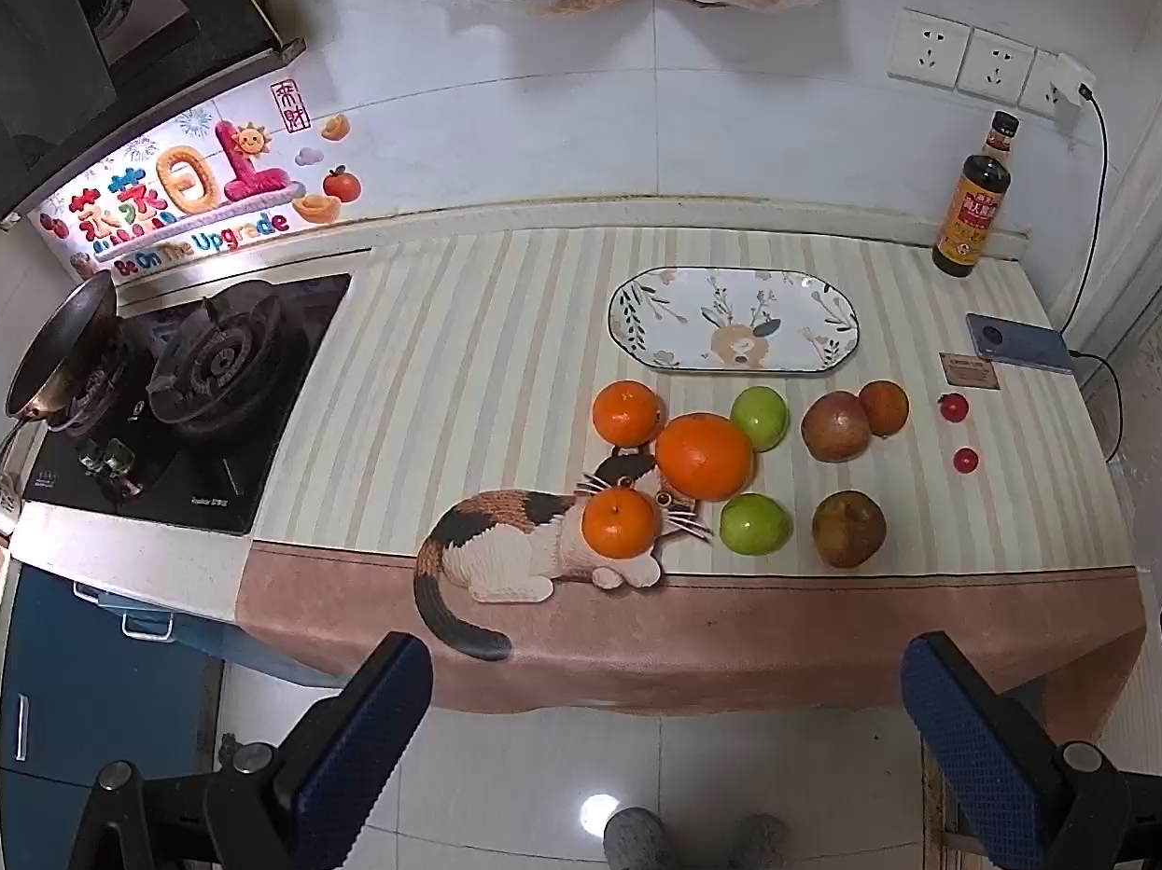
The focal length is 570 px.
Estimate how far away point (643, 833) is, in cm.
97.5
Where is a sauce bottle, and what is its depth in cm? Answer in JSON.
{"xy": [984, 185], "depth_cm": 55.7}
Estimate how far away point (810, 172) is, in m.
0.647
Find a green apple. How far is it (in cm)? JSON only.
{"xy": [755, 526], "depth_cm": 47.0}
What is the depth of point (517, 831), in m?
1.011
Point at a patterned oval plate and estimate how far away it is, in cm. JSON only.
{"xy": [688, 320], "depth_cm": 63.2}
